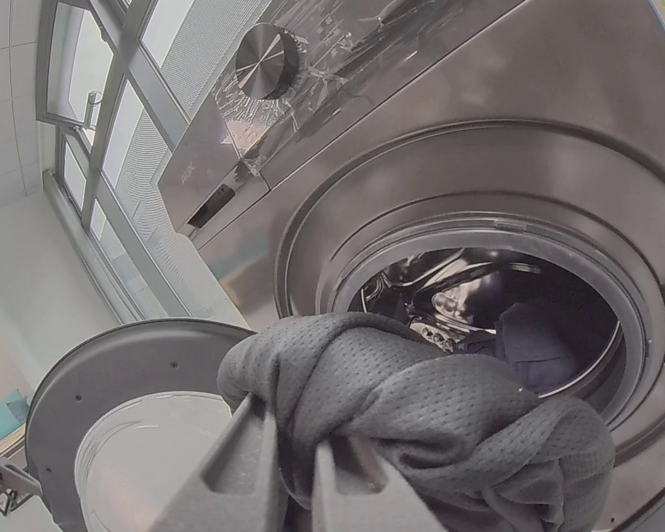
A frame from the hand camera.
How far into the scene is the point at (187, 51), counting from the camera (cm)? Number only.
108.3
Distance of the point at (39, 202) relative to the point at (80, 315) (cm)? Number only.
159.6
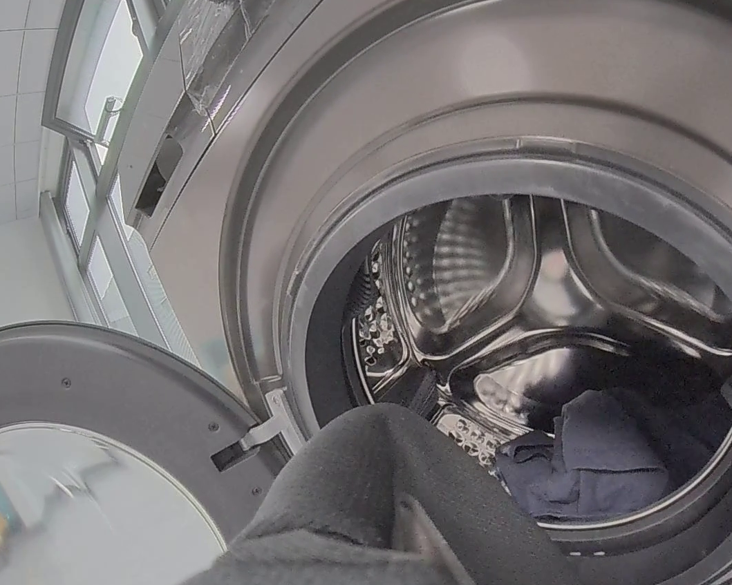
How far into the scene is the point at (297, 304), counting from the camera (cm)? Number only.
23.0
Distance of the point at (72, 273) relative to the point at (297, 304) (cm)? Number only.
398.2
